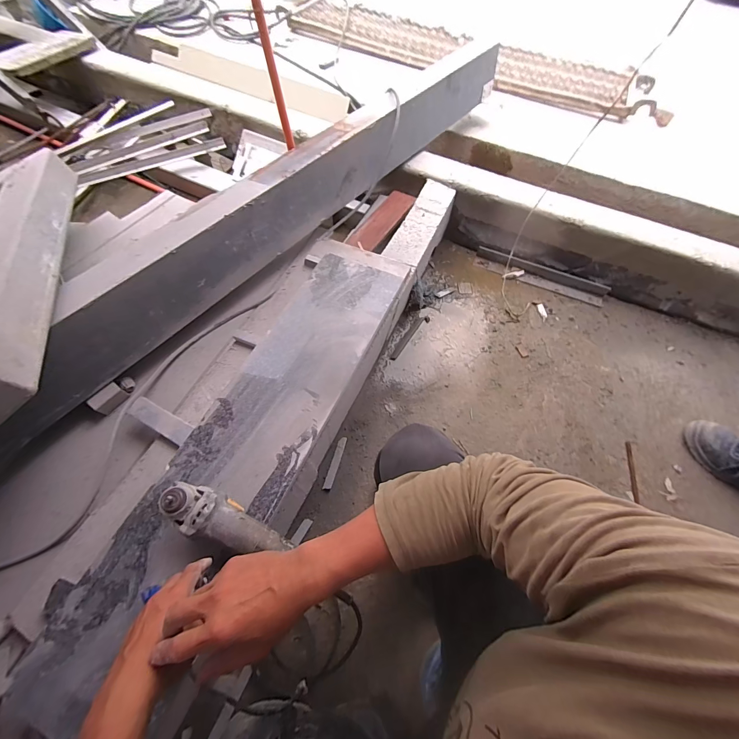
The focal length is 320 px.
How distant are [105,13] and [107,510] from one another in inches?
96.34

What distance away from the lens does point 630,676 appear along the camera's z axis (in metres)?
0.159

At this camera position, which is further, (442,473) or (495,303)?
(495,303)

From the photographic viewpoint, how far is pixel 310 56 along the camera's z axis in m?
1.555

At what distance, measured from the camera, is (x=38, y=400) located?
0.606 metres

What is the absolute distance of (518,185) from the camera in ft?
3.381

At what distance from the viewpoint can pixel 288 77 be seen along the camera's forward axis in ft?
4.727

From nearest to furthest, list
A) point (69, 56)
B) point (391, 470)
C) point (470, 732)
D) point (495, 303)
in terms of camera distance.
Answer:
point (470, 732)
point (391, 470)
point (495, 303)
point (69, 56)

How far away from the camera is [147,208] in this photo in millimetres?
916

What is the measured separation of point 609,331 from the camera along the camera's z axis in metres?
1.099

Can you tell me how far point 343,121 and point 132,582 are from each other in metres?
1.155

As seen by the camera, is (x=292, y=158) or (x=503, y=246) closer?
(x=292, y=158)

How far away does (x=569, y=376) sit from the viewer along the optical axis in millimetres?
1017

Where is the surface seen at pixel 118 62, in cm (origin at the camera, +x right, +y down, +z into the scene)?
(-104.2, -127.7, 134.1)

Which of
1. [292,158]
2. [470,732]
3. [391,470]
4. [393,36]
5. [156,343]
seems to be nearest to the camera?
[470,732]

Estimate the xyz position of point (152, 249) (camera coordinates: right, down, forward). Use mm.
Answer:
(-442, -244, 657)

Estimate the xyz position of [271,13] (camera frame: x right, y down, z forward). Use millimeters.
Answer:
(-501, -1824, 1653)

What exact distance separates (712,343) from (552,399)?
0.625m

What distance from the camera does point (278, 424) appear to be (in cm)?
62.9

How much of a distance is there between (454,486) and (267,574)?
209 mm

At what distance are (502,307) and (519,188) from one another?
1.232 feet

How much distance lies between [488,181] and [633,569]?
1181mm

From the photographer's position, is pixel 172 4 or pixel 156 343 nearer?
pixel 156 343
